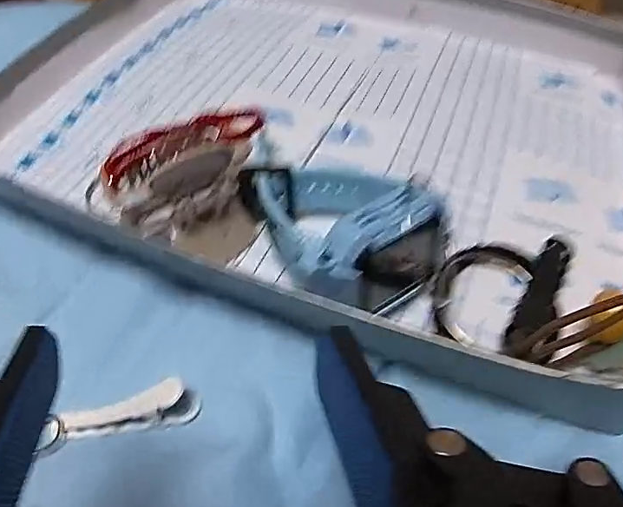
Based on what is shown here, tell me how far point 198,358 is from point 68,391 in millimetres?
50

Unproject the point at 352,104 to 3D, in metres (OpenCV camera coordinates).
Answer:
(0.023, -0.075, 0.267)

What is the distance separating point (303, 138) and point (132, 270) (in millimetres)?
101

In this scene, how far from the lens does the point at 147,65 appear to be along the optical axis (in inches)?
11.94

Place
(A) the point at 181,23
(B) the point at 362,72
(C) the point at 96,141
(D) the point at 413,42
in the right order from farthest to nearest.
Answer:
1. (A) the point at 181,23
2. (D) the point at 413,42
3. (B) the point at 362,72
4. (C) the point at 96,141

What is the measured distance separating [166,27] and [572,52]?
27.5 cm

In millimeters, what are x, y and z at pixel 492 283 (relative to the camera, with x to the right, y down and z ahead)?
(68, 12, 193)

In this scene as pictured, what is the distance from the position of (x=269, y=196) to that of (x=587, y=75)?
9.03 inches

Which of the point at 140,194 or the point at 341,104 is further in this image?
the point at 341,104

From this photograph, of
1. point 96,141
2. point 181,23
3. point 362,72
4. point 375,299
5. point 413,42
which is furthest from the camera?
point 181,23

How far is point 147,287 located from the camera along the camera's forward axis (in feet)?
0.681

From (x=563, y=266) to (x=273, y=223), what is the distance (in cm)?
11.2

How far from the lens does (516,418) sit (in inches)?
6.10

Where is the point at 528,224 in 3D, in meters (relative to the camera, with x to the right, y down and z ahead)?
(0.092, -0.010, 0.210)

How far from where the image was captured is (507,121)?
255mm

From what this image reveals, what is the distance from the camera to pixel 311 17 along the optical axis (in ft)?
1.093

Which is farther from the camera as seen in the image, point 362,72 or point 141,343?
point 362,72

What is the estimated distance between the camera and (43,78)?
29.0cm

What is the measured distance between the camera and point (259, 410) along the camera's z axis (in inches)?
6.51

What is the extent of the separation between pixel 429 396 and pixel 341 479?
0.038 meters

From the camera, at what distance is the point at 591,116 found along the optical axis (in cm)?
26.0

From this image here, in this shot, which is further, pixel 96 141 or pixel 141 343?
pixel 96 141

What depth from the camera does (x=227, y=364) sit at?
179 mm
